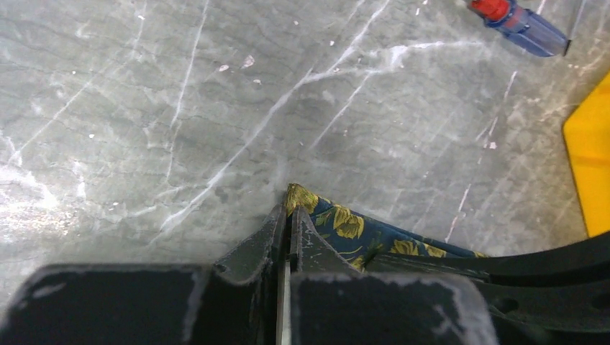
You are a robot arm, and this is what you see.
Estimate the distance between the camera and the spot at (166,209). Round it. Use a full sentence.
The camera sees the spot at (166,209) at a depth of 15 cm.
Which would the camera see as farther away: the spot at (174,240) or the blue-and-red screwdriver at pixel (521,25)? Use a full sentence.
Comparing the blue-and-red screwdriver at pixel (521,25) and the spot at (174,240), the more distant object is the blue-and-red screwdriver at pixel (521,25).
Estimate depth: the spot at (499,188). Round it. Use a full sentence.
The spot at (499,188) sits 26 cm from the camera.
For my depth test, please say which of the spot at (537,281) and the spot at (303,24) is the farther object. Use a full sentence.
In terms of distance to the camera, between the spot at (537,281) and the spot at (303,24) the larger belongs to the spot at (303,24).
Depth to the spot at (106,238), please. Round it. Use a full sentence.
The camera depth at the spot at (106,238) is 14 cm.
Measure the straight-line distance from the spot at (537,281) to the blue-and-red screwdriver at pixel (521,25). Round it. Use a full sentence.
The 3D distance between the spot at (537,281) and the blue-and-red screwdriver at pixel (521,25) comes to 18 cm.
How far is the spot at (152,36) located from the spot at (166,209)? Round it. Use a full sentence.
The segment joining the spot at (152,36) and the spot at (166,209) has a length of 8 cm.
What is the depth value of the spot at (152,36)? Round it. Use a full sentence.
Seen from the camera, the spot at (152,36) lies at a depth of 13 cm.
